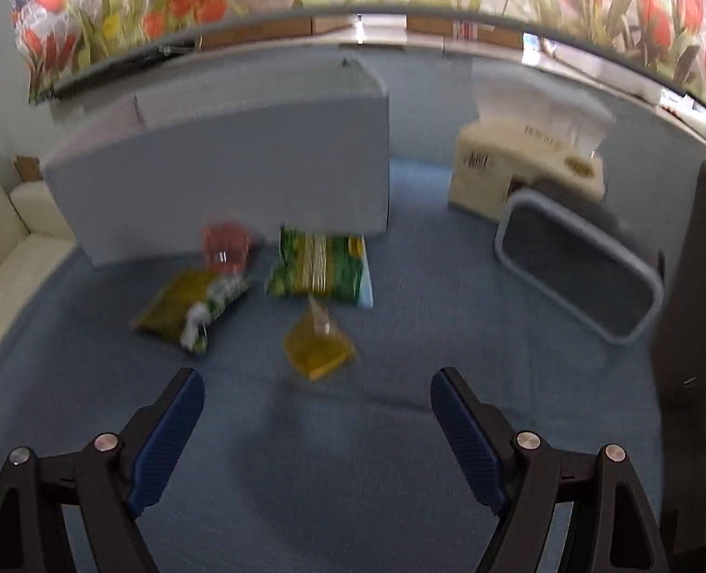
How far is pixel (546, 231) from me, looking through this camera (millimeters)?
That's 206 millimeters.
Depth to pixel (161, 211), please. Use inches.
Its depth is about 9.1 inches.
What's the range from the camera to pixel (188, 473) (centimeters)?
It's roughly 14.7 centimeters from the lens.
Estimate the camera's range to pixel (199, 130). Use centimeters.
Roughly 18.9 centimeters from the viewpoint.
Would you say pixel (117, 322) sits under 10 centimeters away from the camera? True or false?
False
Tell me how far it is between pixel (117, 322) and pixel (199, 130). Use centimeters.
About 16.0 centimeters.
